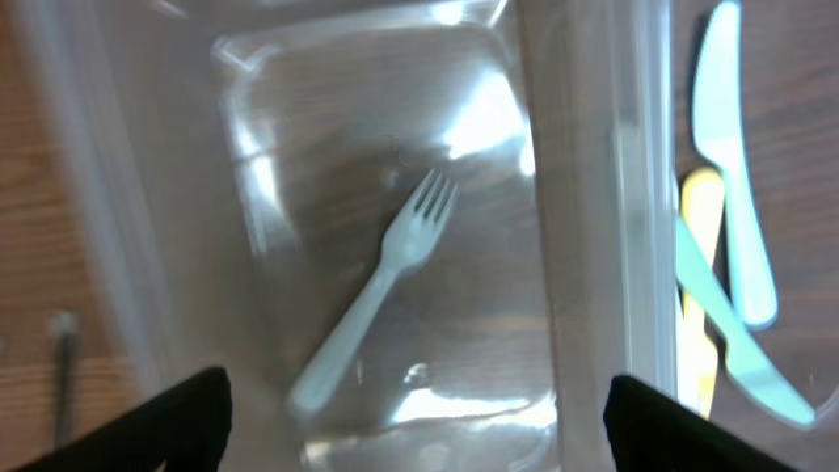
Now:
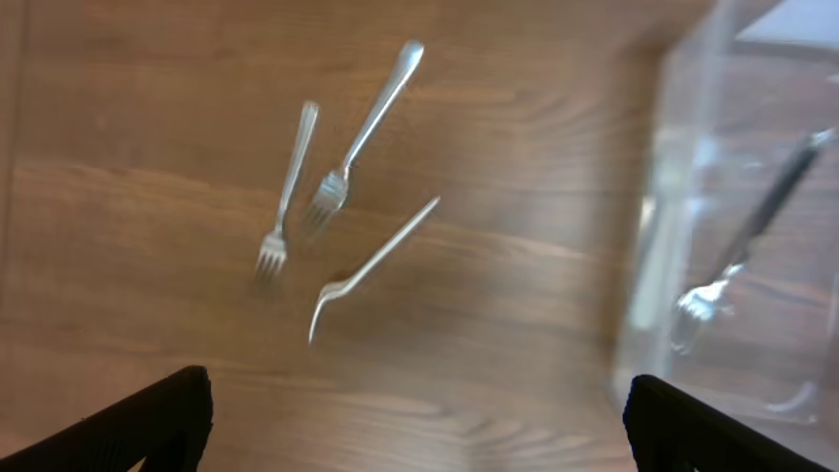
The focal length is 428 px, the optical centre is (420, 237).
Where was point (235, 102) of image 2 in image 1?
out of view
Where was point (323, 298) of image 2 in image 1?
out of view
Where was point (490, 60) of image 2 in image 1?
out of view
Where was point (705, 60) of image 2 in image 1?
[269, 43]
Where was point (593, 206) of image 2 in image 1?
[202, 291]
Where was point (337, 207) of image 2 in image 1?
out of view
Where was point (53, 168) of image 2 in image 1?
out of view
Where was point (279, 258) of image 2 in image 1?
out of view
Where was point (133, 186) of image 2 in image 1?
out of view
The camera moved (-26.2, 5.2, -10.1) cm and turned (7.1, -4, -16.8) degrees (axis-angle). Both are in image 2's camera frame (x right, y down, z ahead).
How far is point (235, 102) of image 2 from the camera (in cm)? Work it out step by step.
Same point in image 1: out of view, so can't triangulate
Depth by eye ~ 38.1 cm
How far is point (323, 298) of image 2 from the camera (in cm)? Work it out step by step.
Same point in image 1: out of view, so can't triangulate
Depth by eye ~ 38.3 cm
